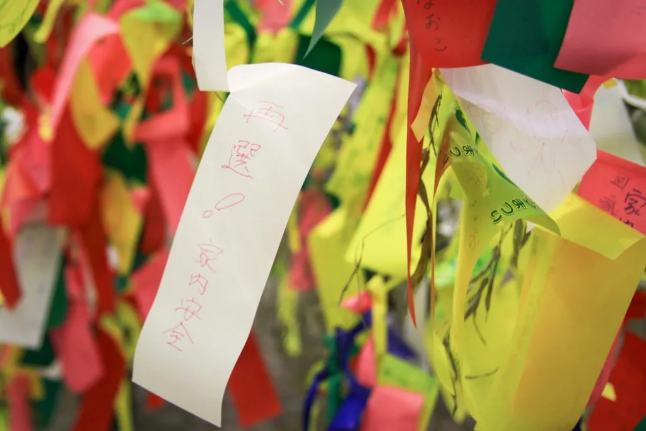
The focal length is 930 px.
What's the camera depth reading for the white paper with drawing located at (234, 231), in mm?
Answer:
572 mm
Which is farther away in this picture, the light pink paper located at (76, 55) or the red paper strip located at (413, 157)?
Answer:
The light pink paper
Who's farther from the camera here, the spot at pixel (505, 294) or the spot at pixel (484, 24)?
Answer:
The spot at pixel (505, 294)
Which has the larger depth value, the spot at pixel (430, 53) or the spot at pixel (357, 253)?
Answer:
The spot at pixel (357, 253)
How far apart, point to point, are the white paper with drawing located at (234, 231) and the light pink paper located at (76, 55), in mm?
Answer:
365 mm
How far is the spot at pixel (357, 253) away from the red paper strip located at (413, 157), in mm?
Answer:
117 mm
